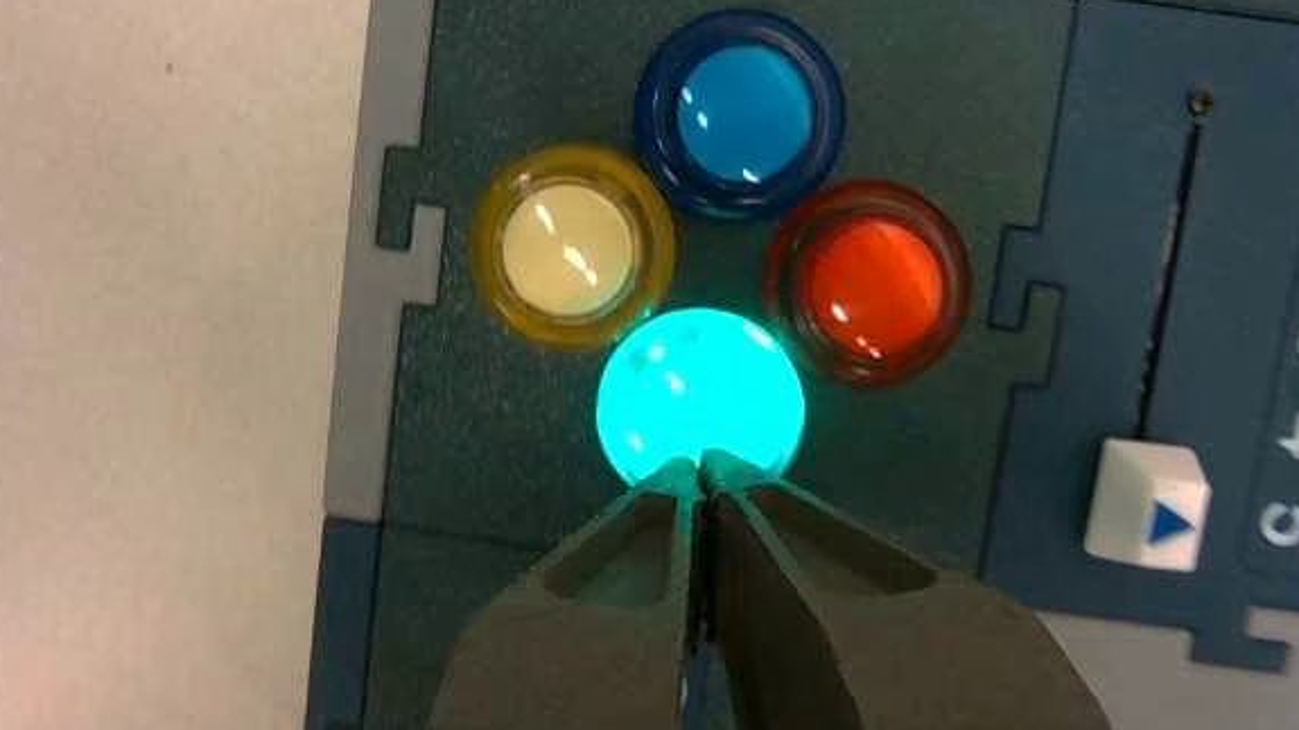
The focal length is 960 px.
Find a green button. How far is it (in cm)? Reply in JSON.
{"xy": [701, 398], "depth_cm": 14.8}
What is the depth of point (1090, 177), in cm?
15.2
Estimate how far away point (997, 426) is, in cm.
15.6
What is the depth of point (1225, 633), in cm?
15.9
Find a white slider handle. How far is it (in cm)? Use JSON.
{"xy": [1146, 502], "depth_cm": 14.4}
